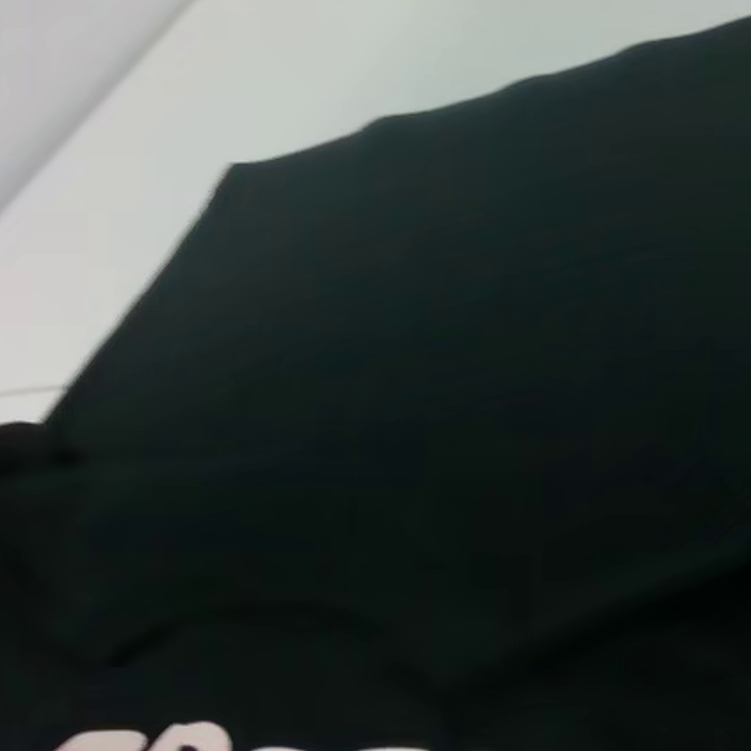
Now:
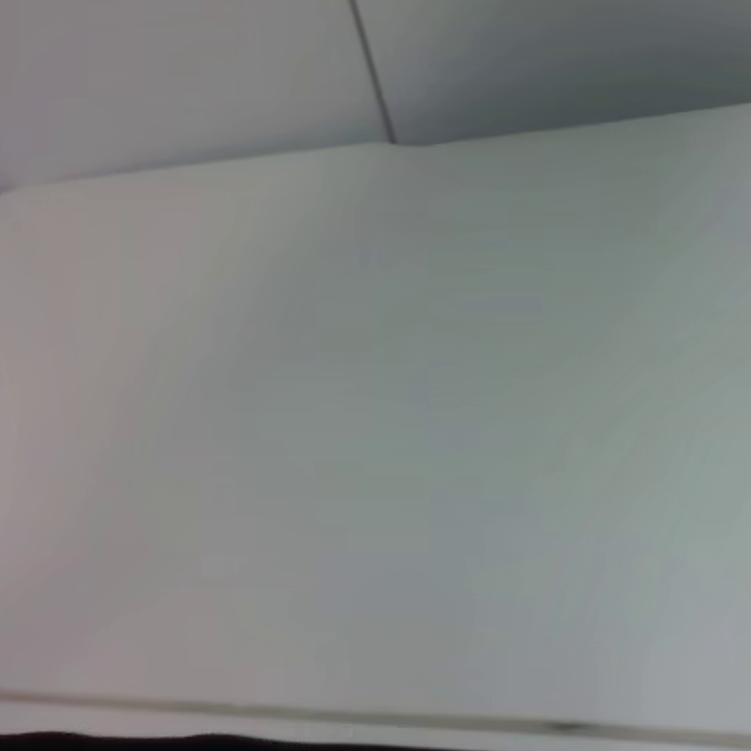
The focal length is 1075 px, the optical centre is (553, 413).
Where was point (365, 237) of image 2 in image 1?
out of view
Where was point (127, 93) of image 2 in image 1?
out of view
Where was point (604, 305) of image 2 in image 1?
out of view
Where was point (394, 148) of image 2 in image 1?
out of view
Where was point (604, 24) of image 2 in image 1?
out of view
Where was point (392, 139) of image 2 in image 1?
out of view
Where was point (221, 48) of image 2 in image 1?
out of view
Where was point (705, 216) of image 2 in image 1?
out of view
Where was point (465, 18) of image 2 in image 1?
out of view
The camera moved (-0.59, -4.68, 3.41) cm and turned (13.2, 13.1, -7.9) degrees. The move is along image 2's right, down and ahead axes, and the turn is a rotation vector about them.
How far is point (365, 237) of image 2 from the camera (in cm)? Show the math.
In image 1: out of view, so can't triangulate
Depth by eye ~ 74.1 cm
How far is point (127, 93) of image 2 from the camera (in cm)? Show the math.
In image 1: out of view, so can't triangulate
Depth by eye ~ 91.4 cm
